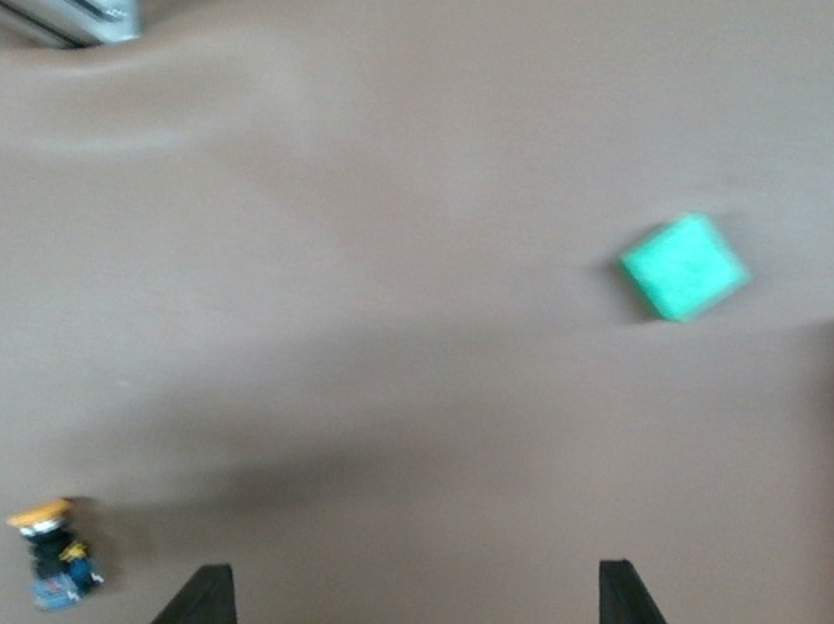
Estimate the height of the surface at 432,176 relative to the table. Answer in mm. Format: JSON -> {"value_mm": 0}
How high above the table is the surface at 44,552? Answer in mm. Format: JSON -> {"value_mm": 29}
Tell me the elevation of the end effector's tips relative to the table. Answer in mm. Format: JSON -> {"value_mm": 278}
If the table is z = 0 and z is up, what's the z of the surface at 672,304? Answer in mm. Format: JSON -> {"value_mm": 49}
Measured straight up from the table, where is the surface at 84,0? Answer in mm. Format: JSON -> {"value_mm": 40}
